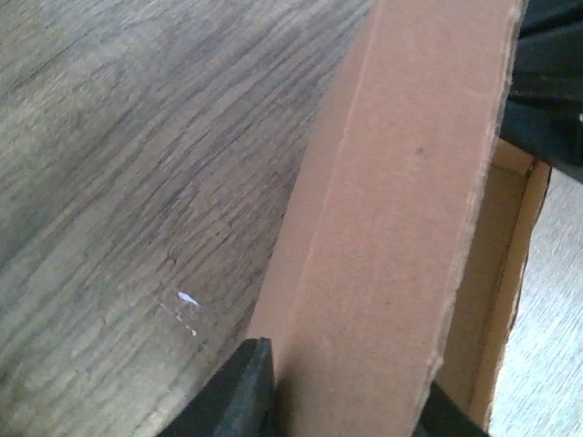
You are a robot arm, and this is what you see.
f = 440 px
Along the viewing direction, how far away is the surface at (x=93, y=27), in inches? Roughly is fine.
The depth is 9 inches.
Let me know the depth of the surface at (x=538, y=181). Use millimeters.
Estimated at 194 millimeters.
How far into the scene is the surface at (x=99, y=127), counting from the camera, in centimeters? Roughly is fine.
About 23 centimeters from the camera.
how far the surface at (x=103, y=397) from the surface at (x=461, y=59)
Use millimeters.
The distance is about 226 millimeters.
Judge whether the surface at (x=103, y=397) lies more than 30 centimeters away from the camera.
No
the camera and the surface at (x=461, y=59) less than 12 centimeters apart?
Yes
